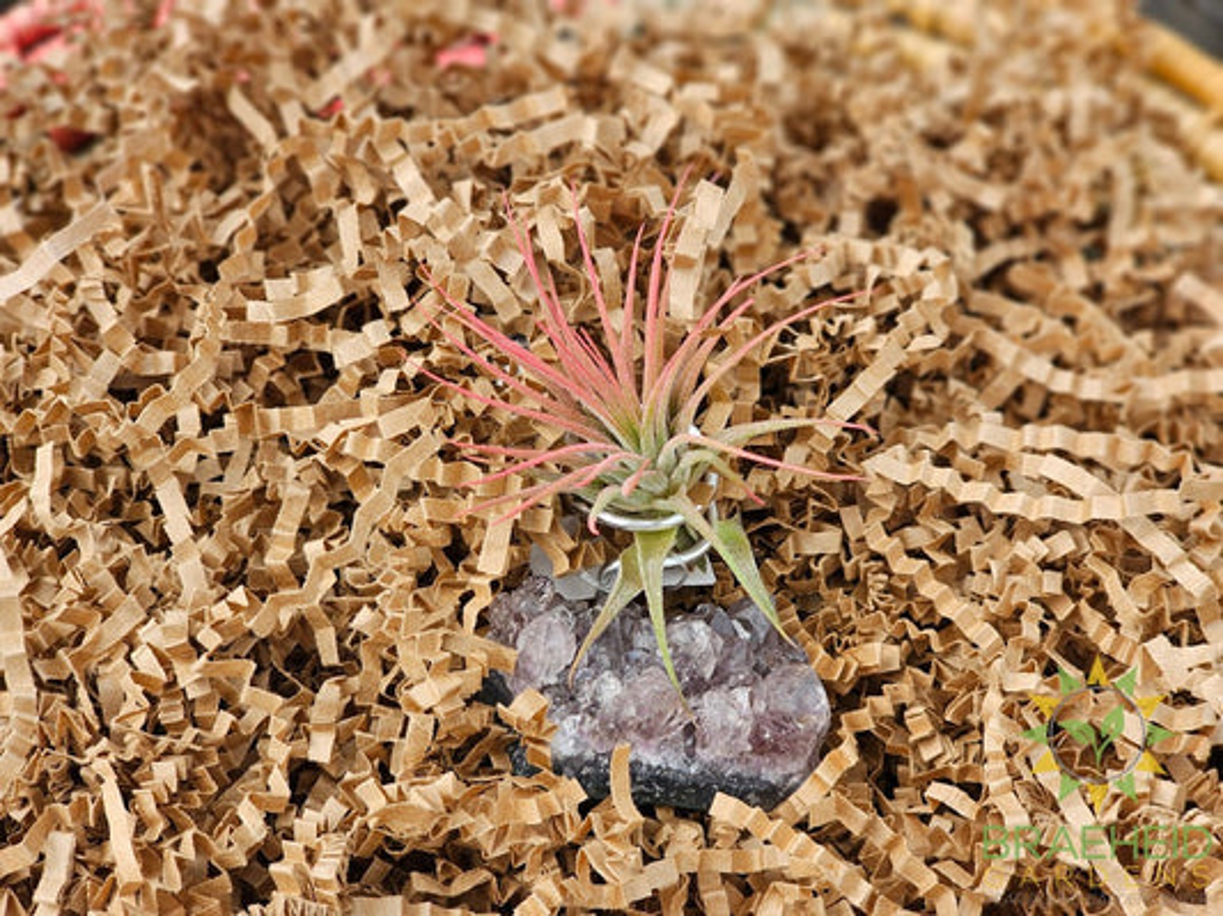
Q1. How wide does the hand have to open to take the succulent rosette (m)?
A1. ~0.076 m

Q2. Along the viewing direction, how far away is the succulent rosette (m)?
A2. ~0.315 m

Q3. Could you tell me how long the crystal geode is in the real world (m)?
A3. ~0.059 m

